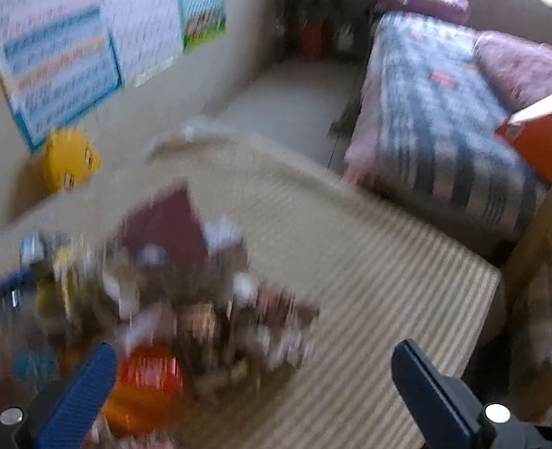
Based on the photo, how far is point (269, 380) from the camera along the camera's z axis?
10.16 inches

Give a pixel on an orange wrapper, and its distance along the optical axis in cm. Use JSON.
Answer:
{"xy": [146, 387], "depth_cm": 21.6}

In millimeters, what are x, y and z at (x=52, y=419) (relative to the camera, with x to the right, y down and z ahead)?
(-54, 47, 59)

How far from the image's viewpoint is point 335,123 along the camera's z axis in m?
1.45

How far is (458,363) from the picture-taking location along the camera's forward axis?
0.848 feet

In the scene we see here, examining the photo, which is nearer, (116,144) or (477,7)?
(116,144)

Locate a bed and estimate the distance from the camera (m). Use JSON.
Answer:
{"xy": [448, 122], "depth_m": 0.498}

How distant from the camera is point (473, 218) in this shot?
41.7 cm

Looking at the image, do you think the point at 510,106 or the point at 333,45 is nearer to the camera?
the point at 510,106

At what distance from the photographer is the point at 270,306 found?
0.23 meters

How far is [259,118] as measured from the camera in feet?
5.13

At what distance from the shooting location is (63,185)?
687 mm

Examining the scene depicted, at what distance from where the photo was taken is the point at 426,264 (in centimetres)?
34.7

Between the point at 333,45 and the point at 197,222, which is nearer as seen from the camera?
the point at 197,222

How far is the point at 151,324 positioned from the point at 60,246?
0.520 feet

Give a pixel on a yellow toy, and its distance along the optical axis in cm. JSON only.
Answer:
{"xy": [71, 161], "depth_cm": 70.3}

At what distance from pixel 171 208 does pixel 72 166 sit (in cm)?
63.3

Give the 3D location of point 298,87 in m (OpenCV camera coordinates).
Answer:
(0.138, -0.808, 1.874)

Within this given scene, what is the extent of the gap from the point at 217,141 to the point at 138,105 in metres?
0.67

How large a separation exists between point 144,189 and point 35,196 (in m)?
0.48
